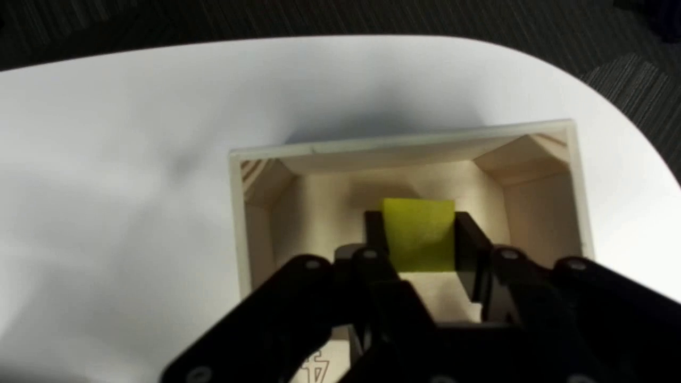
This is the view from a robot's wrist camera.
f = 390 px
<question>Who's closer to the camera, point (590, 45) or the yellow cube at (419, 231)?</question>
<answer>the yellow cube at (419, 231)</answer>
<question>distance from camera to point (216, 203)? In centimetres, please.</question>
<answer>~20.4 centimetres</answer>
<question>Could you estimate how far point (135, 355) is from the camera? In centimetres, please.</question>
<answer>~19.8 centimetres</answer>
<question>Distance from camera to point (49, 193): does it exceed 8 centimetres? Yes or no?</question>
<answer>yes</answer>
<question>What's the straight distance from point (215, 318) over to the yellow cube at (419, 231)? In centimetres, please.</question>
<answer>~11.6 centimetres</answer>
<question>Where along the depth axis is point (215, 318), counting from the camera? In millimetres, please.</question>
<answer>~200 millimetres</answer>
